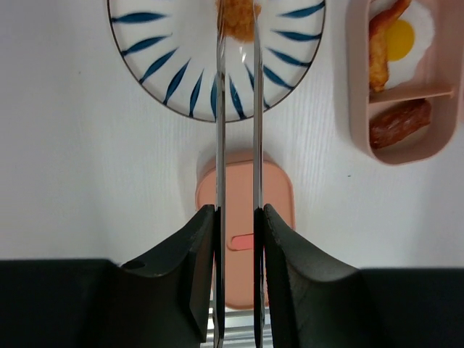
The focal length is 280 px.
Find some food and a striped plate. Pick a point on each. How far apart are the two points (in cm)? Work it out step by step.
Food: pixel (399, 122), depth ≈ 31.4 cm
Striped plate: pixel (164, 38), depth ≈ 27.3 cm
Offset in the image plane ≈ 26.2 cm
Depth offset = 31.4 - 27.3 = 4.1 cm
Straight-line distance = √(offset in the image plane² + depth offset²) = √(26.2² + 4.1²) = 26.5 cm
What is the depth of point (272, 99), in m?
0.300
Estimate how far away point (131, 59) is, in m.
0.274
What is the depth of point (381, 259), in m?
0.405
